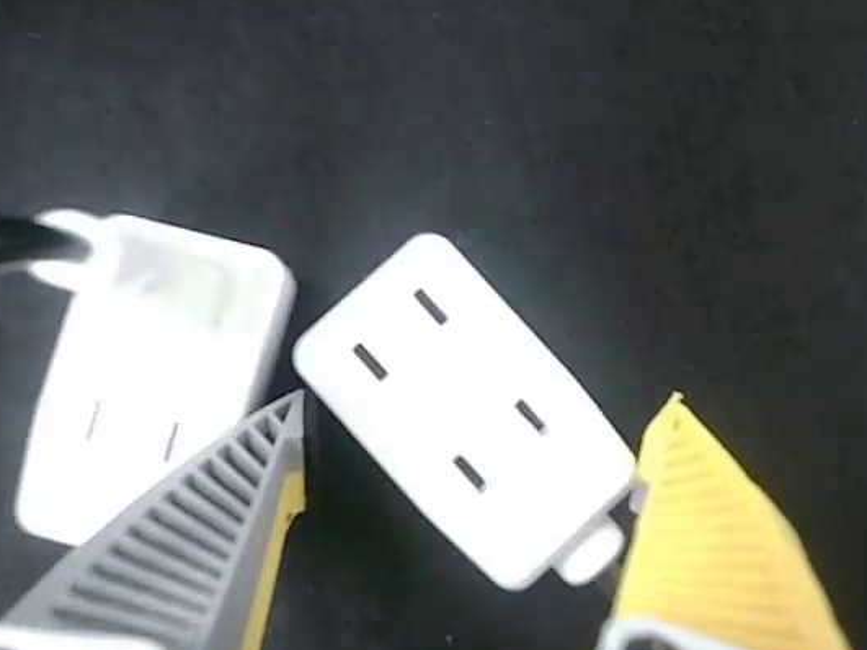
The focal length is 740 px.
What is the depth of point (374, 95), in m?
0.120
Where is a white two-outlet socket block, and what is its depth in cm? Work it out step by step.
Location: (423, 363)
Endpoints: (407, 493), (556, 359)
Size in pixels = sqrt((556 - 407)**2 + (493 - 359)**2) = 200 px
Physical size ~ 3.1 cm
Distance from the camera = focal length * physical size / size in pixels = 740 * 3.1 / 200 = 11.5 cm
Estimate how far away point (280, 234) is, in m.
0.119
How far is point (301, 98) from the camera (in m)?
0.120
